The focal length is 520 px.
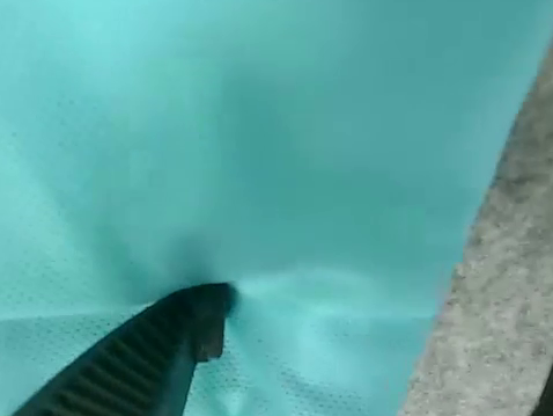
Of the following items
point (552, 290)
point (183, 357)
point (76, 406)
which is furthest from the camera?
point (552, 290)

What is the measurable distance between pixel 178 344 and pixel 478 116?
0.251 feet

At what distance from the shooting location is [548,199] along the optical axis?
12.2cm

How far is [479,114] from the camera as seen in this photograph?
11.1 centimetres

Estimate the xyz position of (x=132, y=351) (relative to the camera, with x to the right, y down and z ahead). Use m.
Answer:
(-0.027, 0.027, 0.099)

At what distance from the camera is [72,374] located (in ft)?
0.29

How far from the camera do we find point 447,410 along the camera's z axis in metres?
0.16

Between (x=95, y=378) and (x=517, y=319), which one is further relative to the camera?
(x=517, y=319)

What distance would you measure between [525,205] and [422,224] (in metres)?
0.02

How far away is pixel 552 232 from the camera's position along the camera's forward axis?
126 mm

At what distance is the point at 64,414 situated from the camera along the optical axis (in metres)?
0.08

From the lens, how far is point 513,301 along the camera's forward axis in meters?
0.14

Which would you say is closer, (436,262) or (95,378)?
(95,378)

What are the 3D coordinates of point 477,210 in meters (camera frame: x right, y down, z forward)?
(0.045, 0.000, 0.122)

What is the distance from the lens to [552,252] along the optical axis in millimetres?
129
